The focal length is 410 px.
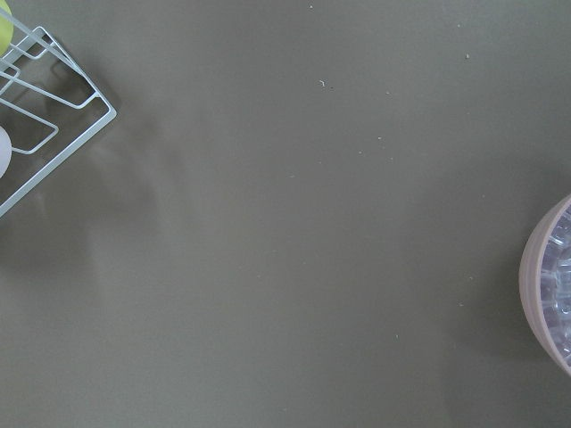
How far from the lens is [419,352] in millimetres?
413

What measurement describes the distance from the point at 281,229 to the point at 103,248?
0.625 ft

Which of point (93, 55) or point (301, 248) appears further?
point (93, 55)

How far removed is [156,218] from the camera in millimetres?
439

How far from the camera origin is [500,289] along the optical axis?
0.414 metres

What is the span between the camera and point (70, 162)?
0.449m

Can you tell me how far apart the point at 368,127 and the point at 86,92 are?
305mm

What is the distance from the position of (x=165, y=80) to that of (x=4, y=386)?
14.45 inches

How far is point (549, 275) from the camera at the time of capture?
1.128 feet

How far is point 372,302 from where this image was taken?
1.377 feet

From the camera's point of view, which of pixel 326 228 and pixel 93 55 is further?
pixel 93 55

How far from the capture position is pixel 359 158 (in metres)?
0.432

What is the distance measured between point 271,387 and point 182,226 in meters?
0.189

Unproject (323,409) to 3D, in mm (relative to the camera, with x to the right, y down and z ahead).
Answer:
(37, 193, 414)

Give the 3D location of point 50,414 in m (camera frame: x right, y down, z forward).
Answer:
(-0.245, 0.206, 0.429)

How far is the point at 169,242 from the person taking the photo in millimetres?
436

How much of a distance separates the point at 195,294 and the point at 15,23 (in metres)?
0.293

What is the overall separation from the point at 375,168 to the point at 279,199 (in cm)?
10.4

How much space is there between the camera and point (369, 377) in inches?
16.31

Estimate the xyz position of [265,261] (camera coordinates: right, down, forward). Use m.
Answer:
(-0.021, 0.047, 0.429)
